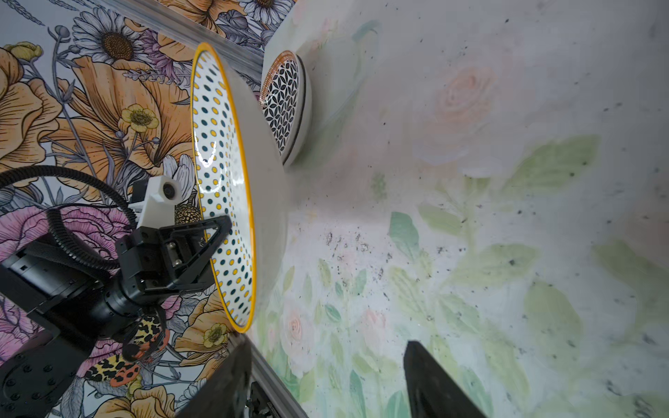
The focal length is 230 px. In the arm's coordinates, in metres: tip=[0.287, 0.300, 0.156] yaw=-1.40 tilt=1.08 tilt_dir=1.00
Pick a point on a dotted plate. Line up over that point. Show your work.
Dotted plate: at (224, 190)
Where the gripper would land: (477, 311)
Error right in the image: about -0.199 m
Error up in the image: about 0.112 m
Image right, in the arm's axes = (cos(yaw), sin(yaw)) = (cos(-1.40), sin(-1.40)) = (0.170, -0.985)
Image up, in the arm's axes = (-sin(yaw), cos(yaw)) = (0.985, 0.170)
Move = error right * image right + error up * image up = -0.199 * (0.170, -0.985) + 0.112 * (0.985, 0.170) = (0.076, 0.215) m
Goal = tip + move = (0.287, 0.300) + (0.076, 0.215) = (0.363, 0.515) m
Length of the move = sqrt(0.076^2 + 0.215^2) = 0.228 m
Lined up before moving (within 0.02 m)? 0.228 >= 0.02, so no
